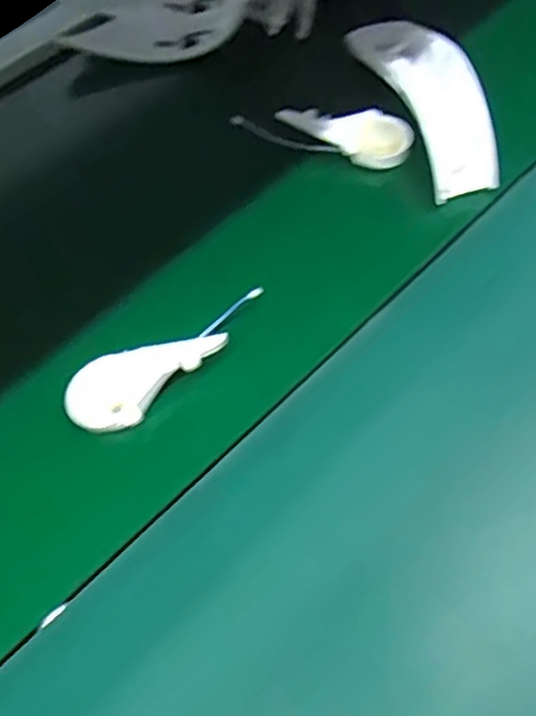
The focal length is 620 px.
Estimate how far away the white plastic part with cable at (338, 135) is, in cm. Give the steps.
Opposite edges: (236, 115), (405, 160)
Actual span ≈ 13.0 cm
Span in the image = √((405 − 236)² + (160 − 115)²) = 175 px
Depth = focal length × actual span ÷ span in the image = 620 × 13.0 ÷ 175 = 46.1 cm
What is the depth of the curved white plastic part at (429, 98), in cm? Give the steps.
Opposite edges: (390, 21), (486, 190)
Actual span ≈ 14.3 cm
Span in the image = √((486 − 390)² + (190 − 21)²) = 194 px
Depth = focal length × actual span ÷ span in the image = 620 × 14.3 ÷ 194 = 45.7 cm
